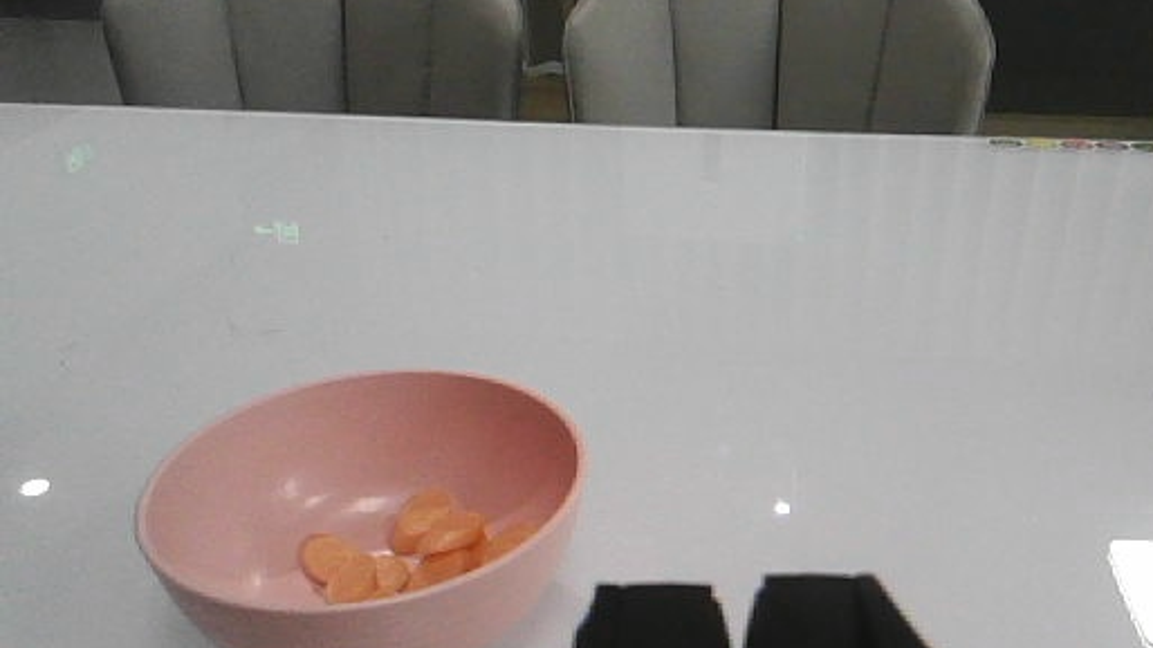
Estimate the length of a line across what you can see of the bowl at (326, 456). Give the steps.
Actual size: about 12.6 cm
Edge pixels: (137, 528), (573, 528)
Size in the image = 573 - 137 = 436 px
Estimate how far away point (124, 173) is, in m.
0.769
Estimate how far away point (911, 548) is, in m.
0.418
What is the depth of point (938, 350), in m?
0.563
